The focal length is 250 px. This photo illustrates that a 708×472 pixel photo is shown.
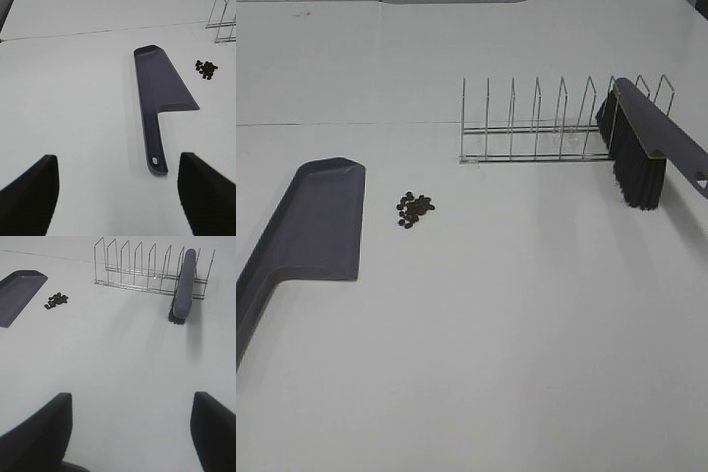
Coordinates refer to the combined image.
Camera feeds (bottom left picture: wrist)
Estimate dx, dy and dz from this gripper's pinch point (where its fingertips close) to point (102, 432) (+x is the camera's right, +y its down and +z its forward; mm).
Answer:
(-30, 93, 264)

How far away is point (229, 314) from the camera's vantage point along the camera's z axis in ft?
1.873

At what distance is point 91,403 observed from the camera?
41.9 cm

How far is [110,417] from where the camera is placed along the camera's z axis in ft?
1.316

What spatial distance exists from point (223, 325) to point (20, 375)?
43.5cm

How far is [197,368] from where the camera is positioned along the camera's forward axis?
0.463 metres

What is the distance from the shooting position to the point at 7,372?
1.534 ft

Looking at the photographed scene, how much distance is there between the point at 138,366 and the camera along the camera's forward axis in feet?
1.539

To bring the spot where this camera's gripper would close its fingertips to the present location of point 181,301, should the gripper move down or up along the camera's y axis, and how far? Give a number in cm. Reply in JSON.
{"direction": "up", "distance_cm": 11.8}

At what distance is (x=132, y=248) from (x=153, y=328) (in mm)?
403

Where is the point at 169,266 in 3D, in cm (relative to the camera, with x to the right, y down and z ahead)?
(15.7, -26.8, 73.7)

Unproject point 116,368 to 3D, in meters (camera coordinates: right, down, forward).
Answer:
(-0.003, 0.027, 0.469)

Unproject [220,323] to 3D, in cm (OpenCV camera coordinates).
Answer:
(23.4, -6.9, 54.8)

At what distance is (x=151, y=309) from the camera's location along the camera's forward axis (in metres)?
0.593

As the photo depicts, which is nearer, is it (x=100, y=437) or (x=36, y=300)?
(x=100, y=437)

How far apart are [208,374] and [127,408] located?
0.542 feet

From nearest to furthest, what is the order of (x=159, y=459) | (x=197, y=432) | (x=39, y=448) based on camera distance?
1. (x=39, y=448)
2. (x=197, y=432)
3. (x=159, y=459)

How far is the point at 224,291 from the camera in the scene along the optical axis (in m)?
0.635

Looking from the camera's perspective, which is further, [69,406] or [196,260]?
[196,260]

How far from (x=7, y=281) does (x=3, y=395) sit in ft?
1.183

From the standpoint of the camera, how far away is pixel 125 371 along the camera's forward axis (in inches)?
18.22

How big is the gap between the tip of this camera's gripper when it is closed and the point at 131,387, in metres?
0.318

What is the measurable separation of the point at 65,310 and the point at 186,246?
50.2cm

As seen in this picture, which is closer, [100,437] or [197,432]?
[197,432]

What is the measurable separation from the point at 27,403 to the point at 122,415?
160 millimetres

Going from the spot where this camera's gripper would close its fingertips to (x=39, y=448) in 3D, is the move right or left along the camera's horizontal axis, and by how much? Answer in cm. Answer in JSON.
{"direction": "left", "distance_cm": 3.2}

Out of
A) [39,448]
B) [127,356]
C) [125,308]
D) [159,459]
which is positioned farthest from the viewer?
[125,308]
